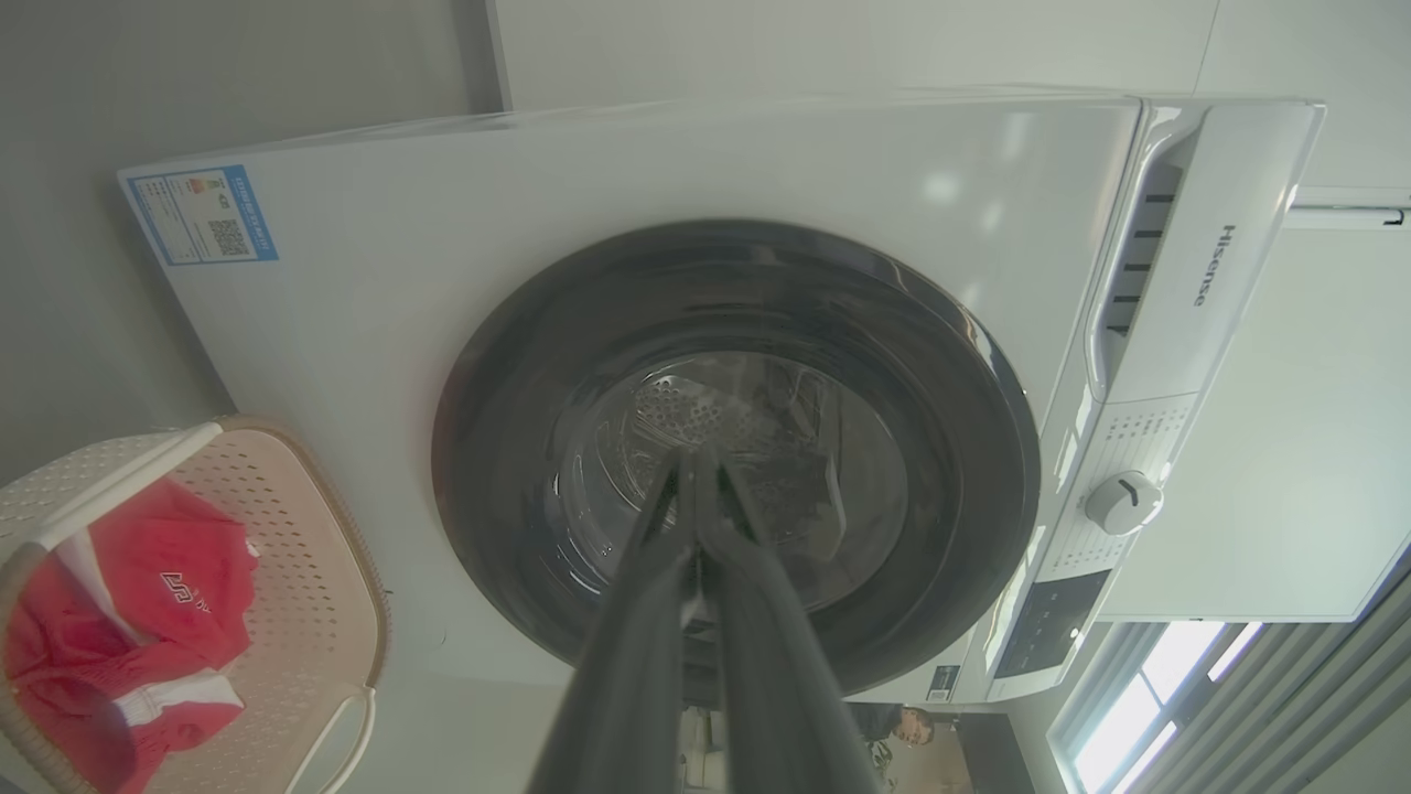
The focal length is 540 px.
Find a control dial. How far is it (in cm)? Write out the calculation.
Location: (1124, 503)
Opposite edges: (1101, 526), (1148, 479)
Span in pixels = √((1148 − 1101)² + (526 − 479)²) = 66 px
Physical span ≈ 5.4 cm
Distance from the camera = focal length × physical span ÷ span in pixels = 540 × 5.4 ÷ 66 = 44.2 cm
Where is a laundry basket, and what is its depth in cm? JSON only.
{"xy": [305, 668], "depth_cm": 50.5}
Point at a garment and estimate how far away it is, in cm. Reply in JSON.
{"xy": [125, 635], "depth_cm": 34.3}
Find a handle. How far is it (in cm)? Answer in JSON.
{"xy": [365, 693], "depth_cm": 50.0}
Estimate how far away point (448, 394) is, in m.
0.421
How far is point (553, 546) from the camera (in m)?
0.501
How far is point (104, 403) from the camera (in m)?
0.398
